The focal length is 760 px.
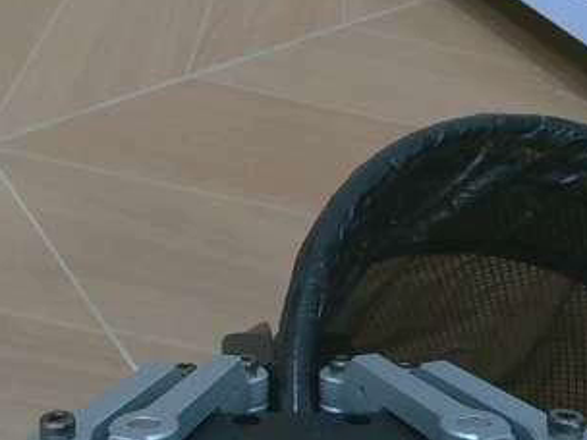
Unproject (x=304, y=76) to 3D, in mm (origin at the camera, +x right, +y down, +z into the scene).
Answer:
(9, -141, 742)

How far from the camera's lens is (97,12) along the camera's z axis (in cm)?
74.4

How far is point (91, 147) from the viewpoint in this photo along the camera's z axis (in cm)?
62.2

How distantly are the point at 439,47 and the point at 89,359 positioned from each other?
0.517 m

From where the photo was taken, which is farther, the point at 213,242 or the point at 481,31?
the point at 481,31

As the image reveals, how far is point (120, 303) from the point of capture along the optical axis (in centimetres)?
52.9

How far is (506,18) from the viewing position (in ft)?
2.918

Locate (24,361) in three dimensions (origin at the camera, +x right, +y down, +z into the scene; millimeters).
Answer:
(-174, 91, 486)

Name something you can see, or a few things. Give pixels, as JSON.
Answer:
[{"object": "trash bin", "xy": [553, 280]}]

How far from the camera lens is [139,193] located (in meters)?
0.599

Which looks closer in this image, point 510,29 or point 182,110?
point 182,110

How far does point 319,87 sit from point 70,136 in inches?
9.62

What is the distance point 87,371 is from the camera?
0.491 meters

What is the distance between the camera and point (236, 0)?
2.642ft

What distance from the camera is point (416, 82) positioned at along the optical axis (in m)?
0.771

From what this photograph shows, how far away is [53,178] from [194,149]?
0.397ft

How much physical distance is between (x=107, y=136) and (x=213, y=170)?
96mm

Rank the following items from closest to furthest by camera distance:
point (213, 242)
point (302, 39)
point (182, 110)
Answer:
point (213, 242) < point (182, 110) < point (302, 39)
